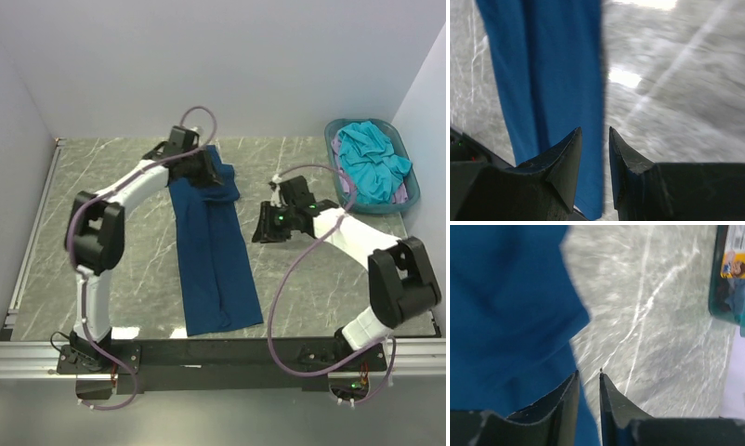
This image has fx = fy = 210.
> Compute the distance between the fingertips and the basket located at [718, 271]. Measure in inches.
I'd put it at 15.2in.
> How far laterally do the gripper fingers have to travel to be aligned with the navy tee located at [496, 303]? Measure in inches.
3.3in left.
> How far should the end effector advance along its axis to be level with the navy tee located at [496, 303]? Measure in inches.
About 2.7in along the axis.
